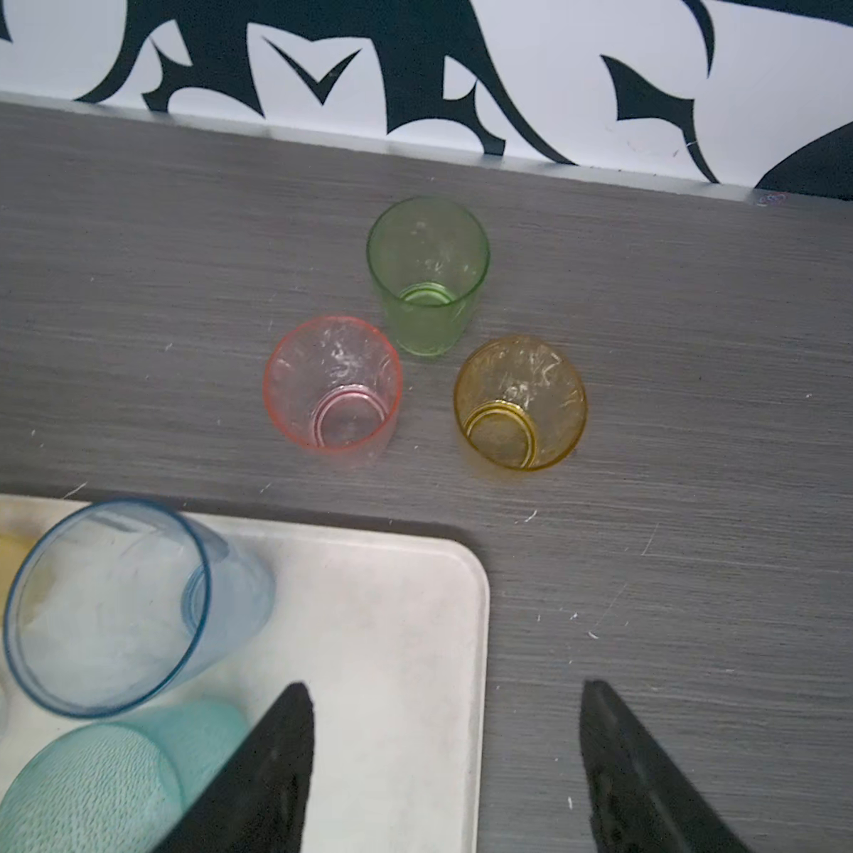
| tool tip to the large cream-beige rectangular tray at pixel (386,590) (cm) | 26.0 |
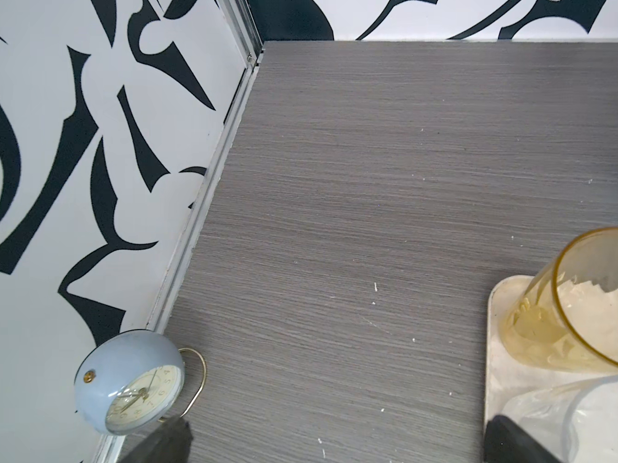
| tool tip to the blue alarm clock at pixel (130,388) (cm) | 25.2 |
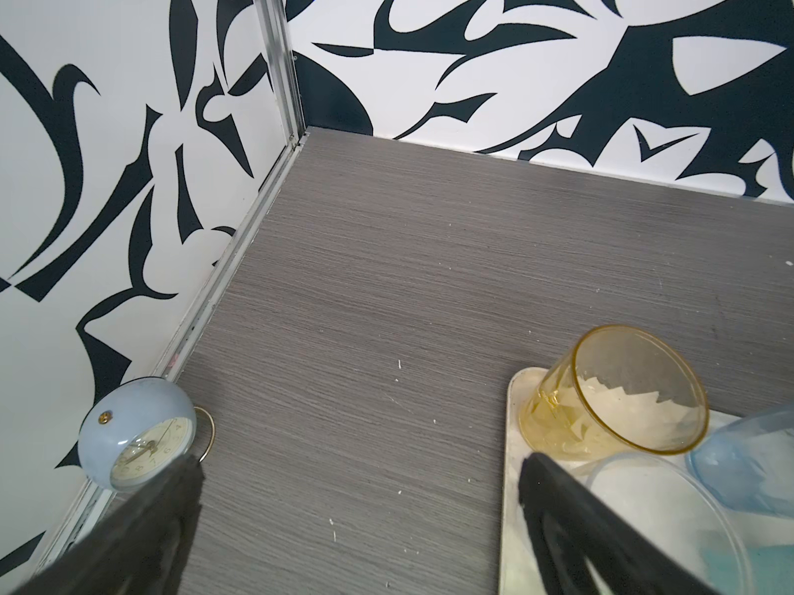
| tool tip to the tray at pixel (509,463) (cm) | 29.2 |
